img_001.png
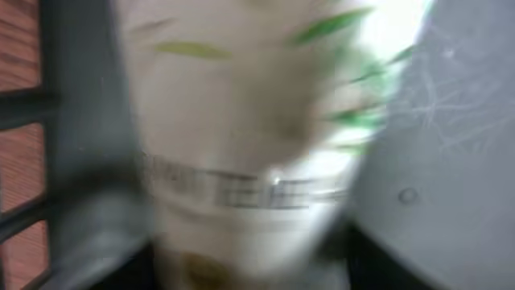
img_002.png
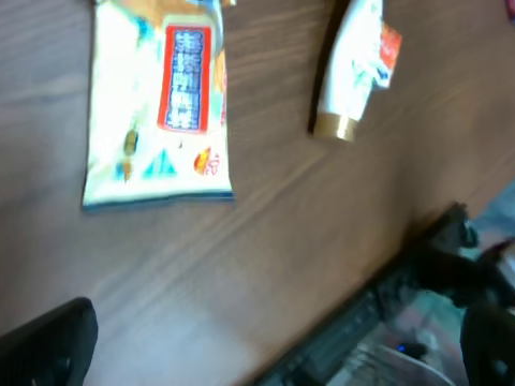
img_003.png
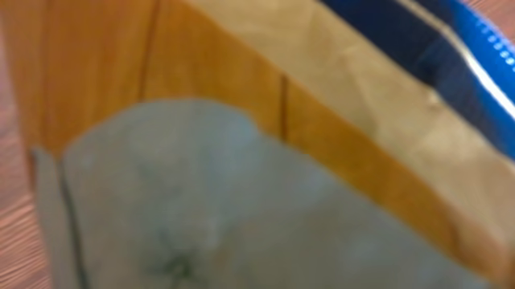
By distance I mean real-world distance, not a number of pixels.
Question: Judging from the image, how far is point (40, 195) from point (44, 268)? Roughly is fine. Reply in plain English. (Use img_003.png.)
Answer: Best guess: 0.09 m.

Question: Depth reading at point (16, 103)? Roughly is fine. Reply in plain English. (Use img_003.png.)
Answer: That's 0.24 m.

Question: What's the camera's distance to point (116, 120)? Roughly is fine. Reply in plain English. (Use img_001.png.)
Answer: It's about 0.08 m away.

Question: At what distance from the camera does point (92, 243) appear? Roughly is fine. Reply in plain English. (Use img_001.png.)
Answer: Its depth is about 0.10 m.

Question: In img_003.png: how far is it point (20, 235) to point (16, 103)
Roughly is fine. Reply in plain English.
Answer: Best guess: 0.13 m.

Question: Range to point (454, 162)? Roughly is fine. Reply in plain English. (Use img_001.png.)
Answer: Roughly 0.08 m.

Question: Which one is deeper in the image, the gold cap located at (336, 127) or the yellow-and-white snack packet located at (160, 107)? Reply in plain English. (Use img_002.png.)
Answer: The gold cap is more distant.

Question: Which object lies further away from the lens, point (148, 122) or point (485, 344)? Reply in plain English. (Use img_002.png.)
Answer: Point (148, 122) is more distant.

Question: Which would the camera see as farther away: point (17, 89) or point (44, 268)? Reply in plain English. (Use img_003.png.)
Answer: Point (44, 268) is farther.

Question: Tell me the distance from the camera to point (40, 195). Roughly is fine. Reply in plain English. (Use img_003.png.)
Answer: Its depth is about 0.25 m.

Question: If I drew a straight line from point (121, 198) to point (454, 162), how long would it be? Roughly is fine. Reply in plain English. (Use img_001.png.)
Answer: It comes to 0.11 m.

